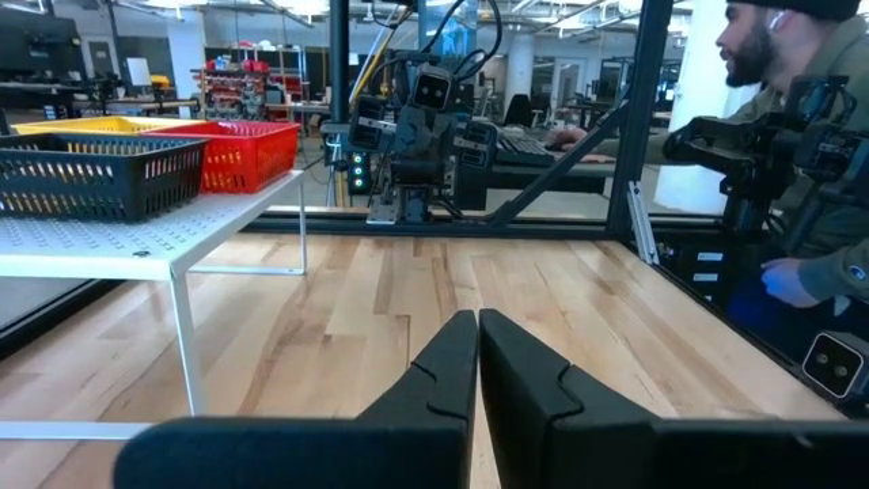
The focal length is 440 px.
### Quick one: fingertip distance to the red basket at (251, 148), in inches? Return JSON.
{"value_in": 14.3}

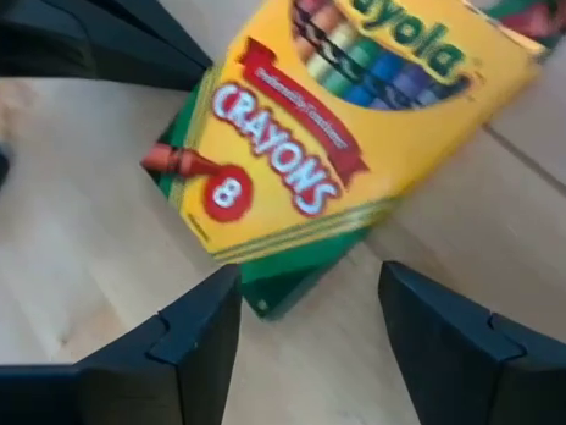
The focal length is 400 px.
### Quick one: fingertip distance to the crayon box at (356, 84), in inches? Return JSON.
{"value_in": 2.2}

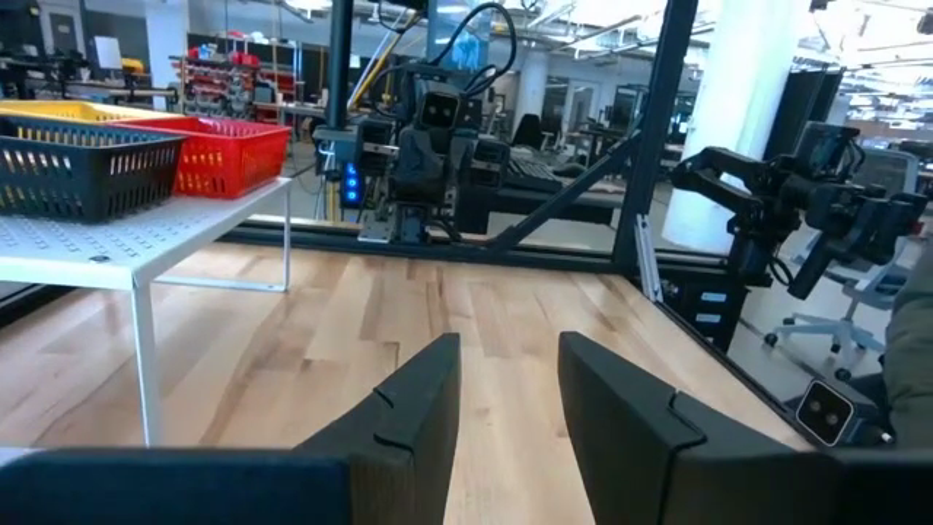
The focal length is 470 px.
### Quick one: fingertip distance to the red basket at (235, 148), in inches? Return JSON.
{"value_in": 14.5}

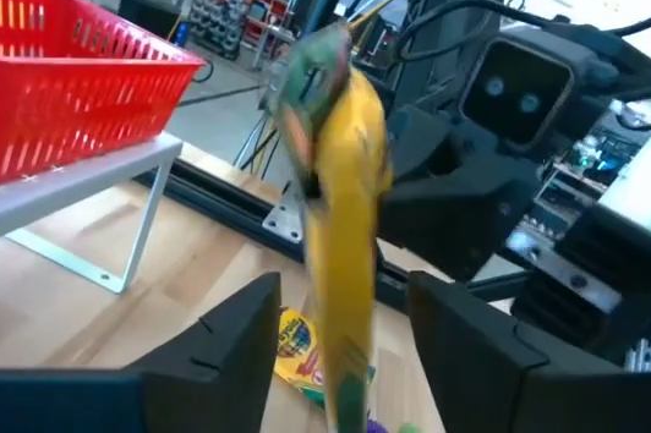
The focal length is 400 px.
### Quick one: fingertip distance to the red basket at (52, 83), in inches? Return JSON.
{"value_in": 5.3}

